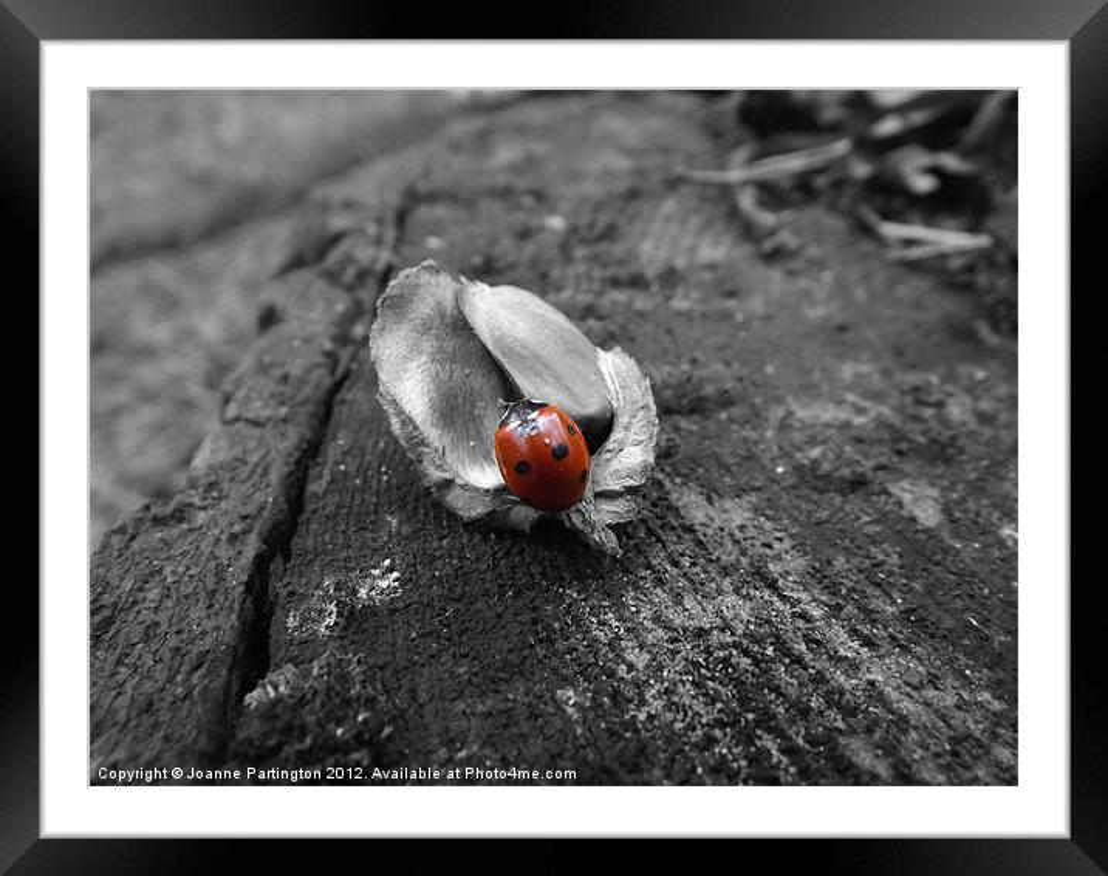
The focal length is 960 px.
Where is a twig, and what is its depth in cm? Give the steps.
Pixel: (774, 166)
Endpoints: (678, 174), (850, 150)
Apparent span = sqrt((850 - 678)^2 + (174 - 150)^2) = 174 px
Physical span: about 1.7 cm
Depth = focal length * physical span / apparent span = 960 * 1.7 / 174 = 9.4 cm
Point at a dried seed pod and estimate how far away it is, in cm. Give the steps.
Pixel: (497, 367)
Endpoints: (379, 308), (636, 488)
Apparent span = sqrt((636 - 379)^2 + (488 - 308)^2) = 314 px
Physical span: about 1.9 cm
Depth = focal length * physical span / apparent span = 960 * 1.9 / 314 = 5.8 cm
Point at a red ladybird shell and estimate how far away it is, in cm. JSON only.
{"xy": [542, 455], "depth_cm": 4.9}
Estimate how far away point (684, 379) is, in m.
0.068
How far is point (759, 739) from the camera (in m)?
0.049
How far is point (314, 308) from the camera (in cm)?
7.5
